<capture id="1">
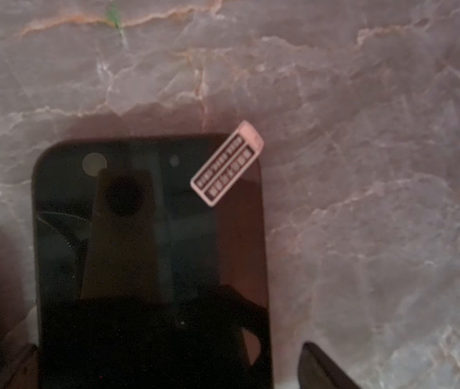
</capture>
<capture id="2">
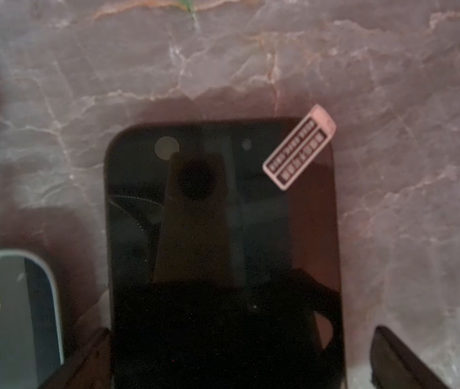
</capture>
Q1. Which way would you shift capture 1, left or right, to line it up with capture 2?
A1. right

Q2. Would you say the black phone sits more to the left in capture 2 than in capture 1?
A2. no

